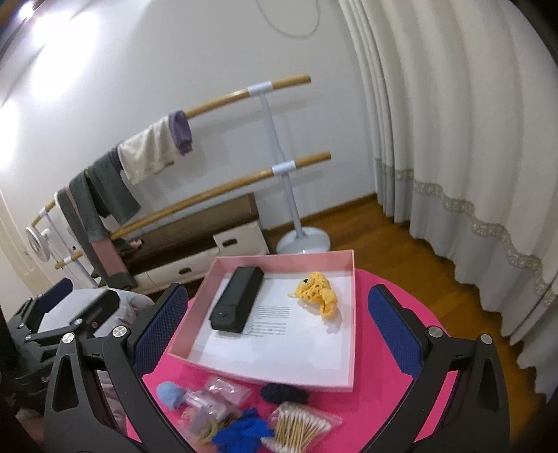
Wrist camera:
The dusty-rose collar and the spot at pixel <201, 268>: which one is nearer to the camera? no dusty-rose collar in view
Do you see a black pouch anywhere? yep
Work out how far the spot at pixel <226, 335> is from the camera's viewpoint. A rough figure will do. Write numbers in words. thirty-four centimetres
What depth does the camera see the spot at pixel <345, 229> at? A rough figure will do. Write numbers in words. one hundred fifty-seven centimetres
